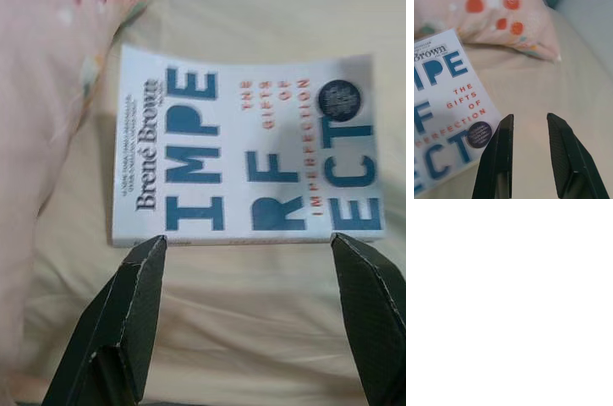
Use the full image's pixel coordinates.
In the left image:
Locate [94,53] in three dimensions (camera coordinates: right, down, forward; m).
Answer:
(-0.080, -0.112, 0.257)

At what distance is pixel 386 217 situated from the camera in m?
0.269

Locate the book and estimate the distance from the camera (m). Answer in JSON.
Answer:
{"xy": [244, 156], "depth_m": 0.247}

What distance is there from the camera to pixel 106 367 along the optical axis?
0.070m

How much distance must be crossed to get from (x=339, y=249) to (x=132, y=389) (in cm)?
6.9

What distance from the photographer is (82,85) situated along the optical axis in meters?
0.231

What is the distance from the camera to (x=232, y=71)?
10.52 inches

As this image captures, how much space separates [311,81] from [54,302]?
0.240 metres

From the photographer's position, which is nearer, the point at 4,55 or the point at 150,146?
the point at 4,55

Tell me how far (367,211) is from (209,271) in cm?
12.4

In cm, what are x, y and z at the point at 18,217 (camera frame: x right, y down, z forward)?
(-8.5, 0.7, 16.0)

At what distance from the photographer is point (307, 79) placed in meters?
0.268

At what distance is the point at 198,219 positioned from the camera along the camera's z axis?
0.743 ft

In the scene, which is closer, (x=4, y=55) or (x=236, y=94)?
(x=4, y=55)

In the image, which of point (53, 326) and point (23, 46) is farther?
point (53, 326)

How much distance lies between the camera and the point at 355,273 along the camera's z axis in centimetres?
9.3

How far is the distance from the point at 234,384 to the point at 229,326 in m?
0.075

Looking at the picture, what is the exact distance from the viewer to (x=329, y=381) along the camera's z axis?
266mm
